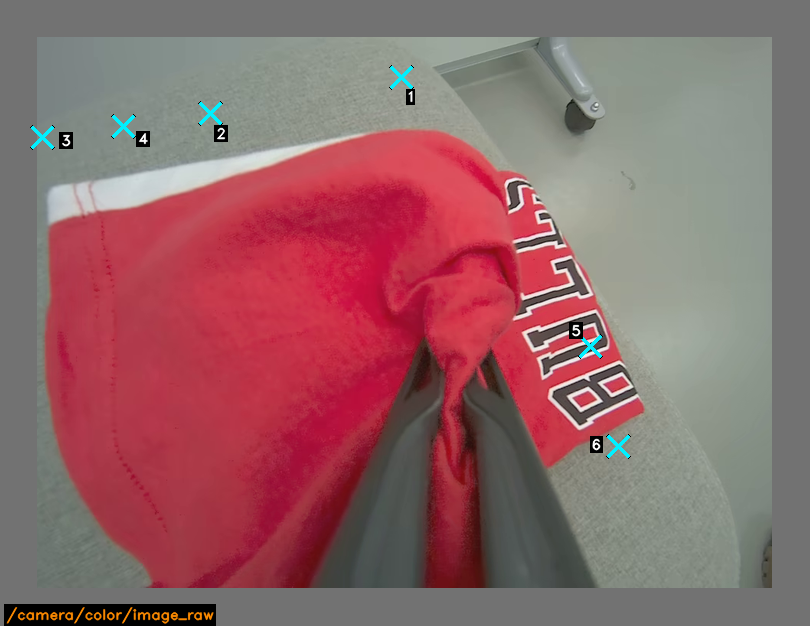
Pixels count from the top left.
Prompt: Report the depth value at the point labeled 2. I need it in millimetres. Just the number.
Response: 250

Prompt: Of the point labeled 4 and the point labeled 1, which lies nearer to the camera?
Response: point labeled 4

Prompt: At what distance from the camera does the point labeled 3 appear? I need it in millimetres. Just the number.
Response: 239

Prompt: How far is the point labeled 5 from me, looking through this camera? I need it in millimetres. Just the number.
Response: 221

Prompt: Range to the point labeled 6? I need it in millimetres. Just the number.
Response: 208

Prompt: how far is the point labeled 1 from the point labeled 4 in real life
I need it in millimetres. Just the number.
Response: 189

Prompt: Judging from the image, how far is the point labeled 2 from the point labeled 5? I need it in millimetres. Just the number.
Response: 283

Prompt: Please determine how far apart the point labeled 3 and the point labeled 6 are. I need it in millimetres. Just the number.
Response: 395

